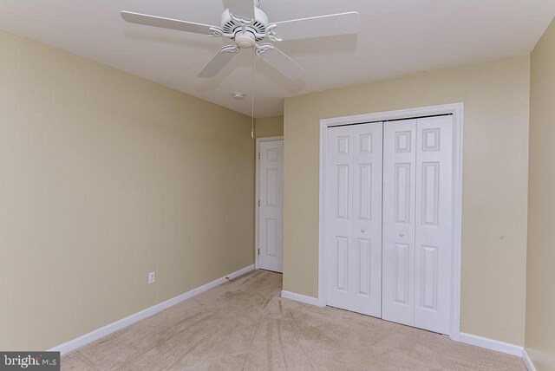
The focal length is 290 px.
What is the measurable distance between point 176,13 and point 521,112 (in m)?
2.65

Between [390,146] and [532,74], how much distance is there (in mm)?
1159

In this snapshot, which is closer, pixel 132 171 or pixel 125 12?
pixel 125 12

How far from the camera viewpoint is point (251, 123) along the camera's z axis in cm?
453

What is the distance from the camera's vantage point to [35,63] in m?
2.17

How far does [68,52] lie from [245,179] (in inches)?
103

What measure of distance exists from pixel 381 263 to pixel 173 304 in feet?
7.46

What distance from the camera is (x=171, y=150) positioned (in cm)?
325

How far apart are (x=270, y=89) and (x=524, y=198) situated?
2483mm

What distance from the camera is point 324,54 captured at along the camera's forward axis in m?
2.34

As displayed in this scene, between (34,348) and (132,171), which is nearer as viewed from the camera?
(34,348)

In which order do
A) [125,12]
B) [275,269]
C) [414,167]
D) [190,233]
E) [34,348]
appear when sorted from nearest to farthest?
1. [125,12]
2. [34,348]
3. [414,167]
4. [190,233]
5. [275,269]

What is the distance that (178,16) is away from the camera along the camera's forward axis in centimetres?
184

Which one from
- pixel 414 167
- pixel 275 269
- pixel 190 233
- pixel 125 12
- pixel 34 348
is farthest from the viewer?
pixel 275 269

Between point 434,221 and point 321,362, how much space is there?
1.57 metres

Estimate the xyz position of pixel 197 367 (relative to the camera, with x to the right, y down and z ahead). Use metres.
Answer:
(-0.59, 1.34, 2.17)

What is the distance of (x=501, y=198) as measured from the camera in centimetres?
239

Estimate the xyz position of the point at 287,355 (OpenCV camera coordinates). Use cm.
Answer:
(8, 134, 233)

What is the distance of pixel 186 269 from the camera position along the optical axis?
344cm

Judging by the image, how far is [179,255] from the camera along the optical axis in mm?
3367

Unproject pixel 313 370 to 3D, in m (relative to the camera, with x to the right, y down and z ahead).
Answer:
(0.26, 1.35, 2.15)

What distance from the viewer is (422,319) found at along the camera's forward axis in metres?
2.75

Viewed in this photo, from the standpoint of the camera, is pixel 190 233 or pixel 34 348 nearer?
pixel 34 348
